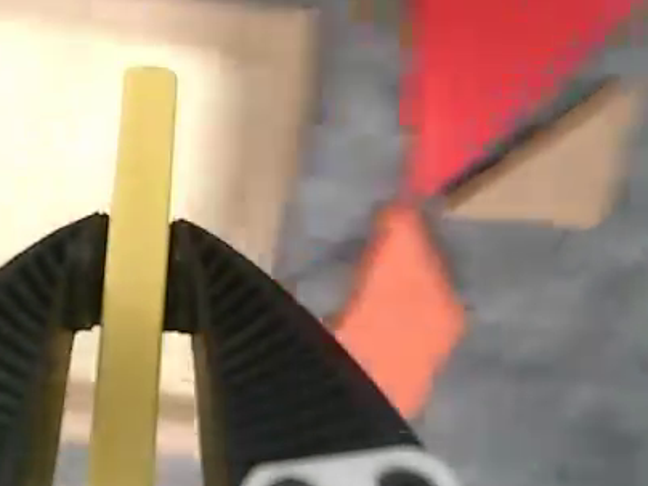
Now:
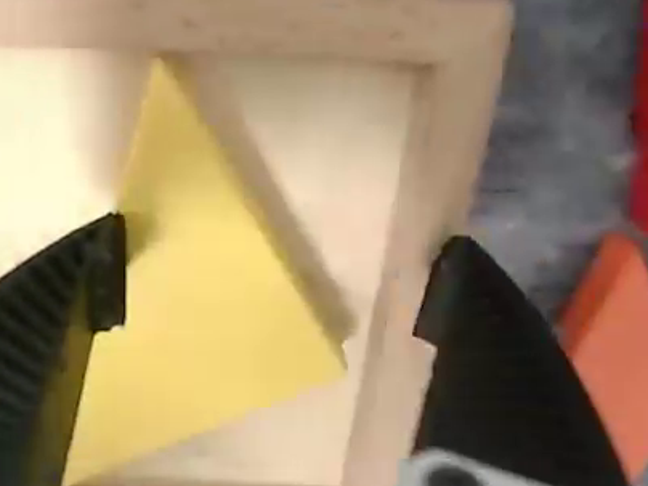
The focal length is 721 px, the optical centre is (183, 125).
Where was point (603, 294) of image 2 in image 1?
[382, 239]
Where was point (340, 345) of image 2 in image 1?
hidden
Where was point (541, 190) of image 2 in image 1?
[342, 157]
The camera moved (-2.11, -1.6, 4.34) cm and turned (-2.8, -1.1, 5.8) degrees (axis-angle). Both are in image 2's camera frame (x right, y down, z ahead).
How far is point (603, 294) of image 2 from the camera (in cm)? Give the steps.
Same point in image 1: (382, 239)
Lens distortion: small
With the camera's turn undone = (382, 239) rotated by (2.8, 1.1, -5.8) degrees = (404, 182)
Parallax in x = 404 − 603 = -199 px
Pixels from centre = 404 − 183 = 221 px
Depth = (focal length × move right − pixels from centre × move ahead) ÷ parallax = (721 × (-2.11) − 221 × 4.34) ÷ (-199) = (-1521.31 − 959.14) ÷ (-199) = -2480.45 ÷ (-199) = 12.5 cm
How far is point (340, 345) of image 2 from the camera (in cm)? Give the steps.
Same point in image 1: hidden, so can't triangulate
Depth ≈ 13.9 cm
